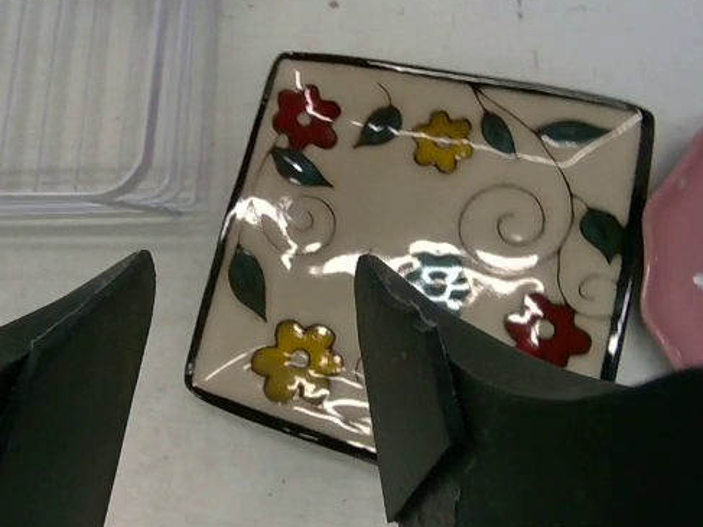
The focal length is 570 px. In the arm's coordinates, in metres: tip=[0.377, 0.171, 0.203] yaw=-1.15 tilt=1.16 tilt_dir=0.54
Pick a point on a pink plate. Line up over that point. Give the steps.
Pink plate: at (692, 212)
Spot straight below the gripper: (352, 316)
Error right in the picture ~ 0.174 m
Error up in the picture ~ 0.048 m
Picture right, in the arm's axes = (cos(yaw), sin(yaw)) = (cos(-1.15), sin(-1.15)) = (0.408, -0.913)
Picture up, in the arm's axes = (-sin(yaw), cos(yaw)) = (0.913, 0.408)
Move = error right * picture right + error up * picture up = 0.174 * (0.408, -0.913) + 0.048 * (0.913, 0.408) = (0.115, -0.139) m
New position = tip + move = (0.377, 0.171) + (0.115, -0.139) = (0.492, 0.032) m
Length of the move = sqrt(0.115**2 + (-0.139)**2) = 0.180 m
Lined up before the move (within 0.02 m)? 0.180 >= 0.02, so no
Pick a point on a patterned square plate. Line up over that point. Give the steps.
Patterned square plate: at (494, 189)
Spot straight below the gripper: (352, 316)
Error right in the picture ~ 0.081 m
Error up in the picture ~ 0.066 m
Picture right, in the arm's axes = (cos(yaw), sin(yaw)) = (cos(-1.15), sin(-1.15)) = (0.408, -0.913)
Picture up, in the arm's axes = (-sin(yaw), cos(yaw)) = (0.913, 0.408)
Move = error right * picture right + error up * picture up = 0.081 * (0.408, -0.913) + 0.066 * (0.913, 0.408) = (0.093, -0.047) m
New position = tip + move = (0.377, 0.171) + (0.093, -0.047) = (0.470, 0.124) m
Length of the move = sqrt(0.093**2 + (-0.047)**2) = 0.104 m
Lined up before the move (within 0.02 m)? 0.104 >= 0.02, so no
